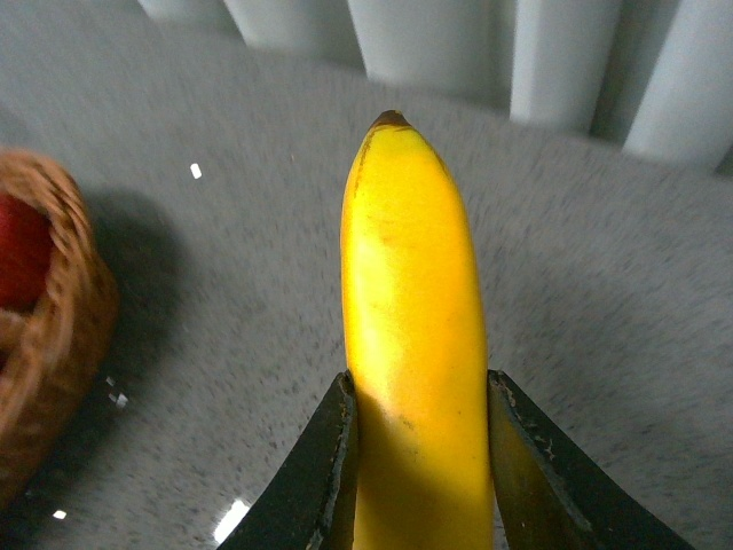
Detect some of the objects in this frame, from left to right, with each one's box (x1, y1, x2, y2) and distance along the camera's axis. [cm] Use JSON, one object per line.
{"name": "brown wicker basket", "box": [0, 150, 119, 509], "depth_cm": 22.3}
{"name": "red apple", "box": [0, 194, 53, 311], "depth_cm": 28.3}

